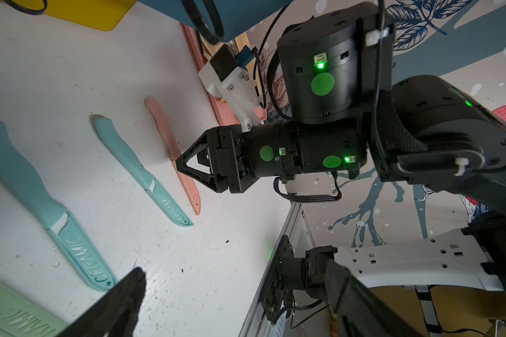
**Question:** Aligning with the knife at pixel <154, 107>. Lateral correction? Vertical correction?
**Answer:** Left 11.7 centimeters, up 3.5 centimeters

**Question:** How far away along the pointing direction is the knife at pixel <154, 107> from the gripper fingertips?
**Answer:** 21.4 centimeters

